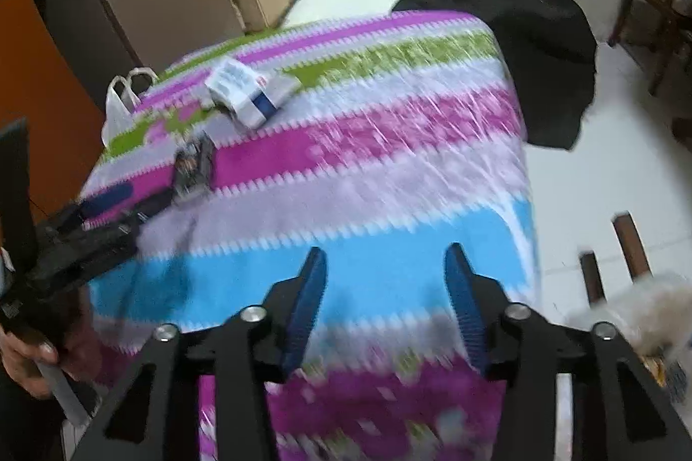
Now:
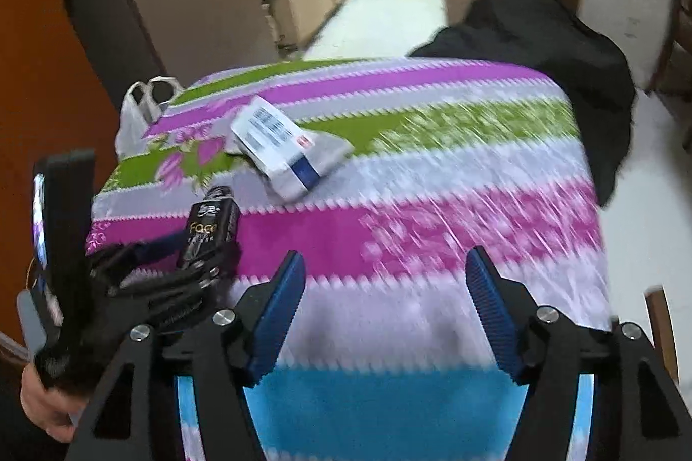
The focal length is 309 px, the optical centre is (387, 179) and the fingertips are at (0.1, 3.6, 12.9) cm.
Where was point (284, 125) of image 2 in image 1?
[246, 72]
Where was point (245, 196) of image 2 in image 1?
[218, 135]
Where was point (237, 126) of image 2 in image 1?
[209, 80]
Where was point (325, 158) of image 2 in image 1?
[279, 93]
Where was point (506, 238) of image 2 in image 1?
[424, 129]
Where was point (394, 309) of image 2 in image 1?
[332, 189]
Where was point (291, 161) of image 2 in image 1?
[252, 96]
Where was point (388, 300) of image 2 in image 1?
[328, 184]
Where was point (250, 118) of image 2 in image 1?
[219, 72]
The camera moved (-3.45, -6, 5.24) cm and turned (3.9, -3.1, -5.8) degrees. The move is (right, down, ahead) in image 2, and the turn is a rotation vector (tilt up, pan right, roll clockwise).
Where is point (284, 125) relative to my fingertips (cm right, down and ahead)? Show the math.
Same point in image 1: (246, 72)
Lens distortion: too large to triangulate
Estimated depth ~ 24.6 cm
Right of the camera ~ -8.6 cm
Down from the camera ~ -4.5 cm
Offset = (right, down, depth) - fingertips = (-8.6, -4.5, 24.6) - (0.1, 3.6, 12.9) = (-8.7, -8.1, 11.7) cm
Is that point where the fingertips would close? no
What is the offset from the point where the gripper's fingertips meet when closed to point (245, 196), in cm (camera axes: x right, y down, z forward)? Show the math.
Same point in image 1: (218, 135)
Lens distortion: too large to triangulate
Estimated depth ~ 25.6 cm
Right of the camera ~ -12.7 cm
Down from the camera ~ 1.5 cm
Offset = (right, down, depth) - fingertips = (-12.7, 1.5, 25.6) - (0.1, 3.6, 12.9) = (-12.8, -2.1, 12.7) cm
Is that point where the fingertips would close? no
